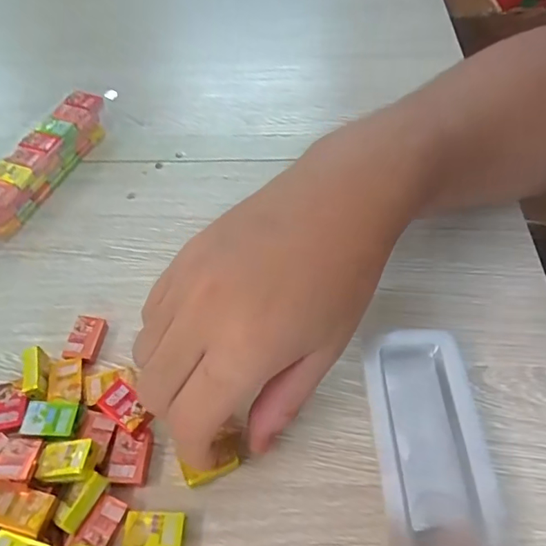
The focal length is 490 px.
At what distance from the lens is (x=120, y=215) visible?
13.45 inches

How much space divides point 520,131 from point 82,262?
0.29 m

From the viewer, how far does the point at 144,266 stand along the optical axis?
31.1 centimetres

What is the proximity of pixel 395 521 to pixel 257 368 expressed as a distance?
99 mm

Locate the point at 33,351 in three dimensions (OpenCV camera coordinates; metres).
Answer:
(-0.127, 0.042, 0.258)

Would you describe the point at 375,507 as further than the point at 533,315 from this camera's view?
No

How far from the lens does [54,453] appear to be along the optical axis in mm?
227

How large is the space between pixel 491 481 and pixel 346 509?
0.07 m

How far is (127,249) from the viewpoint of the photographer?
1.052 ft

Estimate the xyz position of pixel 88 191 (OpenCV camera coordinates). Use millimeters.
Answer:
(-136, -60, 359)

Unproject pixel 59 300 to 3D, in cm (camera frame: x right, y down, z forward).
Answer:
(-13.0, 1.7, 29.7)

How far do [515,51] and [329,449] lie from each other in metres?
0.26

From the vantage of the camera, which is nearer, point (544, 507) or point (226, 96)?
point (544, 507)

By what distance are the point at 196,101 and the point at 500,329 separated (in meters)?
0.30

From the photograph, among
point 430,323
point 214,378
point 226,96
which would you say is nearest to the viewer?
point 214,378

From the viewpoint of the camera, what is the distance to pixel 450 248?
309 millimetres

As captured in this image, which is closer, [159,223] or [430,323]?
[430,323]

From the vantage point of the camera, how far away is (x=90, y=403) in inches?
9.79

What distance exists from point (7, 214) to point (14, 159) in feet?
0.14

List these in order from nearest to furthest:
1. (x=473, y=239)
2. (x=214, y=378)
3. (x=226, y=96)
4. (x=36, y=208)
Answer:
(x=214, y=378) → (x=473, y=239) → (x=36, y=208) → (x=226, y=96)

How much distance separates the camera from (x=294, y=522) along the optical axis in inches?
8.66

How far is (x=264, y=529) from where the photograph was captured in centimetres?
21.9

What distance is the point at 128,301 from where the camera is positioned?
11.61 inches
